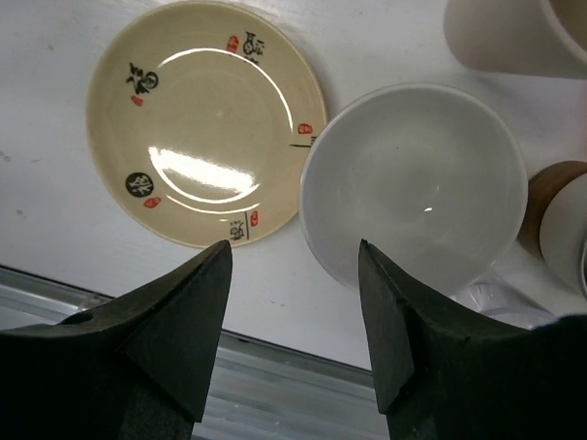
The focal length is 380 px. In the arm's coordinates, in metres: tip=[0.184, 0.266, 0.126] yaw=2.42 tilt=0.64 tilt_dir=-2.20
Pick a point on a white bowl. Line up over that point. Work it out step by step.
White bowl: pixel (417, 171)
Spot straight below the gripper: (304, 216)
Offset right in the image ≈ 0.070 m
Offset up in the image ≈ 0.015 m
Image right, in the arm's axes = (cos(yaw), sin(yaw)) = (cos(2.42), sin(2.42)) = (-0.751, 0.661)
Image up, in the arm's axes = (-sin(yaw), cos(yaw)) = (-0.661, -0.751)
Move = offset right * image right + offset up * image up = 0.070 * (-0.751, 0.661) + 0.015 * (-0.661, -0.751) = (-0.062, 0.035) m
New position = tip + move = (0.184, 0.266) + (-0.062, 0.035) = (0.122, 0.301) m
Length of the move = sqrt((-0.062)^2 + 0.035^2) = 0.071 m
Already lined up (within 0.02 m)? 0.071 >= 0.02, so no
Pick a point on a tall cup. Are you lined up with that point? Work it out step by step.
Tall cup: pixel (541, 25)
Spot straight below the gripper: (304, 216)
Offset right in the image ≈ 0.083 m
Offset up in the image ≈ 0.081 m
Image right, in the arm's axes = (cos(yaw), sin(yaw)) = (cos(2.42), sin(2.42)) = (-0.751, 0.661)
Image up, in the arm's axes = (-sin(yaw), cos(yaw)) = (-0.661, -0.751)
Move = offset right * image right + offset up * image up = 0.083 * (-0.751, 0.661) + 0.081 * (-0.661, -0.751) = (-0.116, -0.006) m
New position = tip + move = (0.184, 0.266) + (-0.116, -0.006) = (0.068, 0.260) m
Length of the move = sqrt((-0.116)^2 + (-0.006)^2) = 0.116 m
Lined up (within 0.02 m)? 0.116 >= 0.02, so no
